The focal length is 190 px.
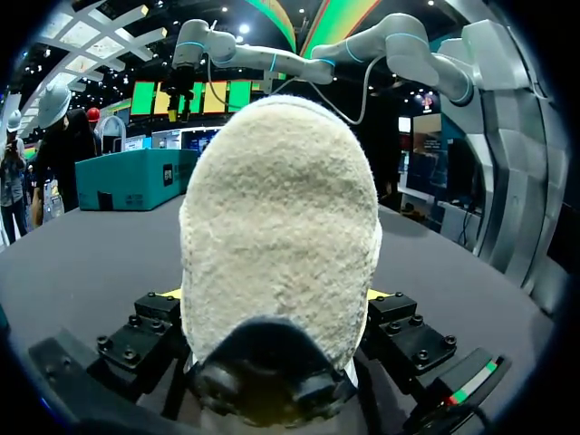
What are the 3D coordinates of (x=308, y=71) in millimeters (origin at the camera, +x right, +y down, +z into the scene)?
(91, -540, 555)

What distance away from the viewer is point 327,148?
0.170 feet

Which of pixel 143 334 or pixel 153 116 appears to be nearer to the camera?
pixel 143 334

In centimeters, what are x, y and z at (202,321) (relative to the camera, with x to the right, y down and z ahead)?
(-2.5, 3.2, 4.8)

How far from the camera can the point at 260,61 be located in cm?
51.5

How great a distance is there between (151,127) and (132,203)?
18.238 ft

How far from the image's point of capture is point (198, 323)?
49 mm

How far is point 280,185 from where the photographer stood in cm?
5.1

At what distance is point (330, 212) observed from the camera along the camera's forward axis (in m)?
0.053

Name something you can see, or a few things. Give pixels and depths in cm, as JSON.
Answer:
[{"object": "shoe", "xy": [279, 227], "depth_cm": 5.0}]

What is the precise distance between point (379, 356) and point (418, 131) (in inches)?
187.95

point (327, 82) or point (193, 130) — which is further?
point (193, 130)

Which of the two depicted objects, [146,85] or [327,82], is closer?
[327,82]

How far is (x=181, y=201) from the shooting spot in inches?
17.43

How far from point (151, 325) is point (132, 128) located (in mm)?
6135

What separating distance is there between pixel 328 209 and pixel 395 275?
0.180m

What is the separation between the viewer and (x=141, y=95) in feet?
11.389

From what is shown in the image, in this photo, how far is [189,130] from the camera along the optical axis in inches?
176.26
